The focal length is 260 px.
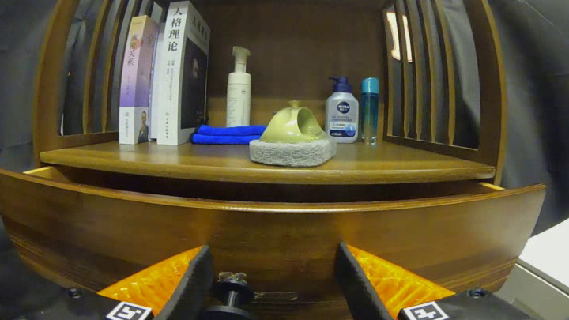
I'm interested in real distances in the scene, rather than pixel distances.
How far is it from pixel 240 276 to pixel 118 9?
1.656 ft

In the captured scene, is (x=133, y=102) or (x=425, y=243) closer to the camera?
(x=425, y=243)

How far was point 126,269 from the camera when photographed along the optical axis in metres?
0.145

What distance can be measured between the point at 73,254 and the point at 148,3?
0.557 m

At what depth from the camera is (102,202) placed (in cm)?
13.6

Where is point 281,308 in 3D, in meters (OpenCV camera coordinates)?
(-0.001, 0.120, 0.154)

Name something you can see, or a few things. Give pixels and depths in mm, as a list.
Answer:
- folded blue cloth (228, 132): 396 mm
- yellow-green cup (293, 125): 234 mm
- white pump bottle (239, 89): 439 mm
- slim teal bottle (369, 107): 464 mm
- drawer (265, 233): 142 mm

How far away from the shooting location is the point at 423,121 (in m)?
0.395

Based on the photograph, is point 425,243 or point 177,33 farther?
point 177,33

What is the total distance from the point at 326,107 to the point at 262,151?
0.897ft

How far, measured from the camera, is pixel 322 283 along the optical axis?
0.493 feet

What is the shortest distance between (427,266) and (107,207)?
22.4 cm

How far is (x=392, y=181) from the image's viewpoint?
21.4 centimetres

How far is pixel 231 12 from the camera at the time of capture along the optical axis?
508mm

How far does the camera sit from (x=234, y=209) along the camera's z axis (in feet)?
0.458

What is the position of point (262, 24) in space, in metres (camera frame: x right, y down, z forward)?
(-0.049, -0.355, 0.514)

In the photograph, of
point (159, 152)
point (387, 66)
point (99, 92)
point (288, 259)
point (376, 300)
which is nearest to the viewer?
point (376, 300)

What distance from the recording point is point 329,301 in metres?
0.153
